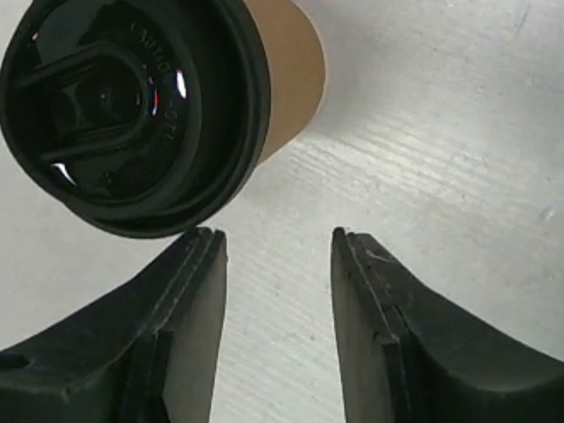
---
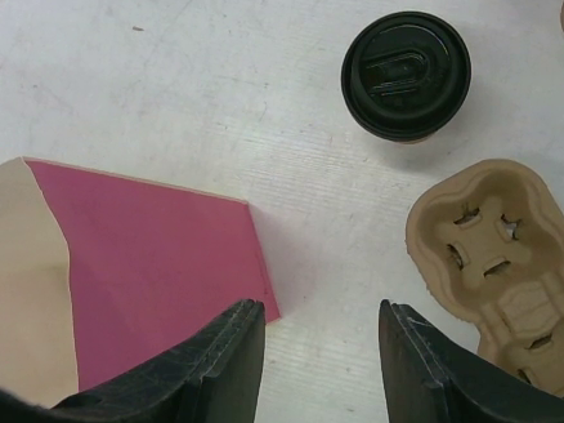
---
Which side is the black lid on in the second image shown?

Right

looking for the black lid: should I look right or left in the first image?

Left

